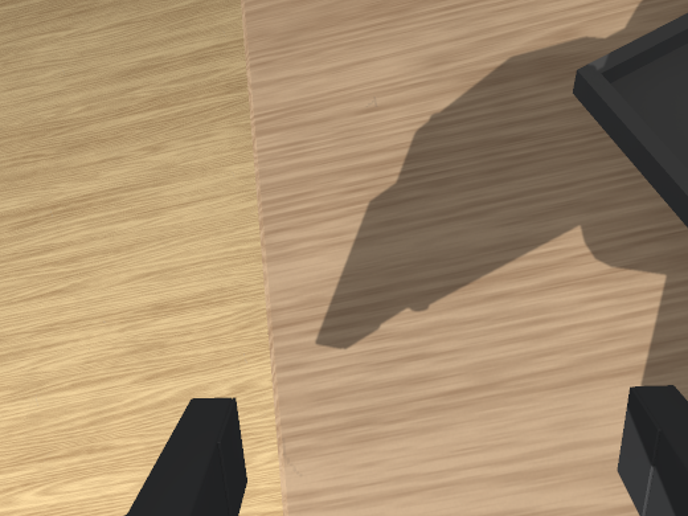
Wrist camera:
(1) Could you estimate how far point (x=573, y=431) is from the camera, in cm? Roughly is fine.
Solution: 16 cm from the camera.
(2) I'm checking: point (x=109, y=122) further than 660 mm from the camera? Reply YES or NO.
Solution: YES
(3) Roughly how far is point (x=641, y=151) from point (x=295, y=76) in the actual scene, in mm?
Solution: Looks like 117 mm.
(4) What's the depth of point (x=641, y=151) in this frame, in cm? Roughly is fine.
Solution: About 18 cm.
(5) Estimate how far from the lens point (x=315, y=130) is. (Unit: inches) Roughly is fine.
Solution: 8 in or so.
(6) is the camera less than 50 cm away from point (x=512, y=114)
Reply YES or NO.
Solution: YES
